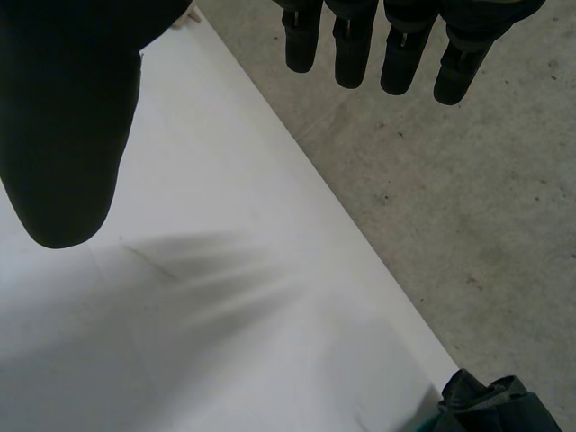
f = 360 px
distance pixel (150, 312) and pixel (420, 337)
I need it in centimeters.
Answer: 47.2 centimeters
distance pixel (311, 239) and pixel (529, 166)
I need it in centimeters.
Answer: 38.3 centimeters
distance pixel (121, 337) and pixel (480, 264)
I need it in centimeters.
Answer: 58.0 centimeters
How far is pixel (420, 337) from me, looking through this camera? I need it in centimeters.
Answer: 55.3 centimeters
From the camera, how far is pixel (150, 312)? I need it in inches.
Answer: 8.2 inches
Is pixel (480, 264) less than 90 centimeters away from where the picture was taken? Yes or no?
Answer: Yes
